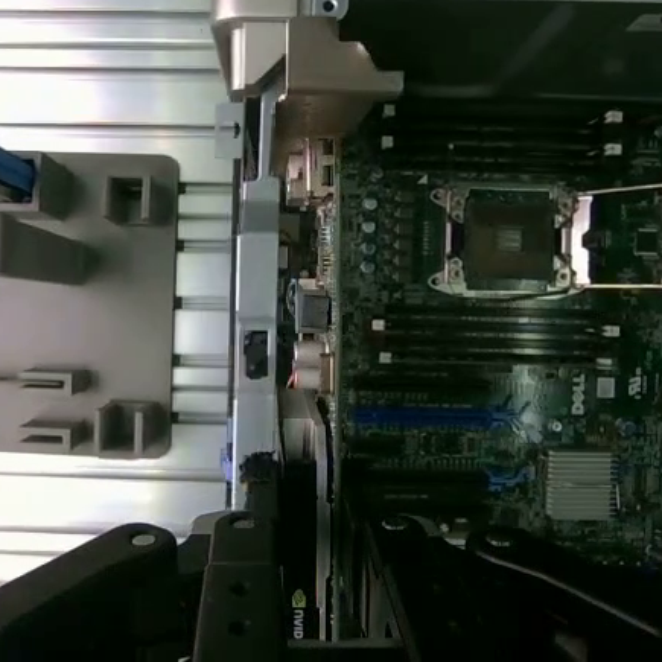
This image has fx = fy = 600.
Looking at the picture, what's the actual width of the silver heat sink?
Around 4.3 cm
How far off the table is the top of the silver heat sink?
Around 1.8 cm
